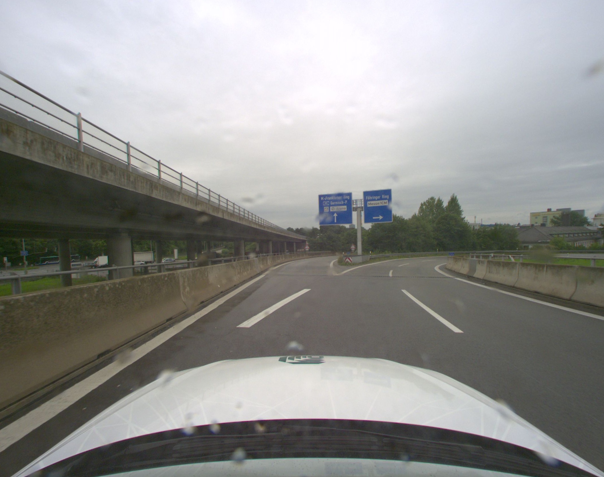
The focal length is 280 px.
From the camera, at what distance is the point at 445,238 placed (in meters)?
60.1

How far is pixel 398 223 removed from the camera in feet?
169

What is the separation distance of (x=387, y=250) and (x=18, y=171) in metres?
49.8

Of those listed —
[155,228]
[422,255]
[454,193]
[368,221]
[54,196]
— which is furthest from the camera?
[454,193]

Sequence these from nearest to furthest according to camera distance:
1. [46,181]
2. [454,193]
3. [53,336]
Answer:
[53,336] → [46,181] → [454,193]

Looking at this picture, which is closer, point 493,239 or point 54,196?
point 54,196

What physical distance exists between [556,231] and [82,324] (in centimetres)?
10741

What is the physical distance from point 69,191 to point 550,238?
10047 cm

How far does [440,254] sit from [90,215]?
2247 inches

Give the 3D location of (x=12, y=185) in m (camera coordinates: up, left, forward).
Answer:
(1.67, 9.37, 8.89)

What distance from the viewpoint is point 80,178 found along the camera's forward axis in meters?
7.93

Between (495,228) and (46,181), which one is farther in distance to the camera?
(495,228)

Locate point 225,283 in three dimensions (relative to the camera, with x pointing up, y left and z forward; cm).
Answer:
(-177, 303, 1074)

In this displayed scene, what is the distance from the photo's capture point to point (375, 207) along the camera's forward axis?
37142 millimetres

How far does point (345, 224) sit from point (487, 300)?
30290mm

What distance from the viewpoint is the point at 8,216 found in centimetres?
922

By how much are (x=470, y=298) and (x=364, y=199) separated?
29811mm

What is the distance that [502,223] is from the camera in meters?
65.4

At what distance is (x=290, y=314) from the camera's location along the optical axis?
6.76 meters

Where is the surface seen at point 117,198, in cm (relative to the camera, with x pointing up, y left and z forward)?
(170, 803, 1197)

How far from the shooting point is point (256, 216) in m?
38.0

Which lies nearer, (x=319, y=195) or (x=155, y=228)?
(x=155, y=228)

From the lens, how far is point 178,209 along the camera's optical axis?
1678cm
